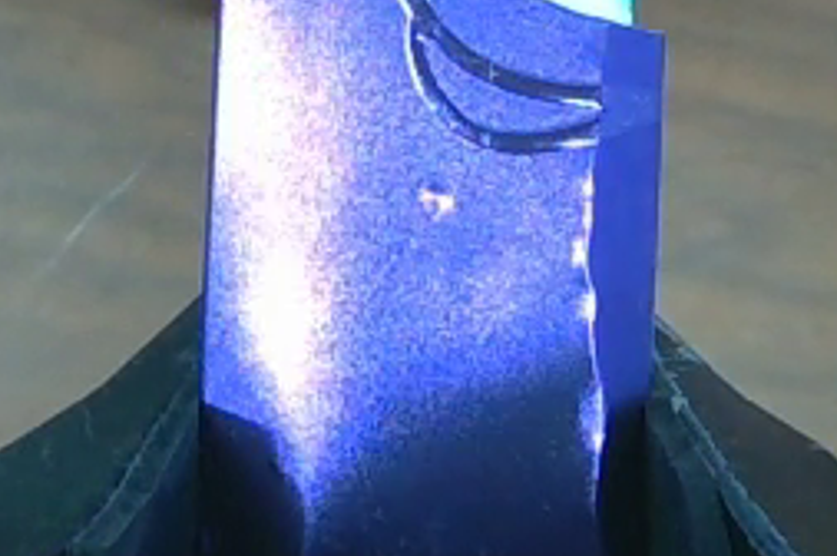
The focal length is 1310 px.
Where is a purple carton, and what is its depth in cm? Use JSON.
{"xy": [435, 137], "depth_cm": 11.6}
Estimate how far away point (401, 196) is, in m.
0.12
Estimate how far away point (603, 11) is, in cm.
11.7
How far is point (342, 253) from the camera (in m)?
0.12
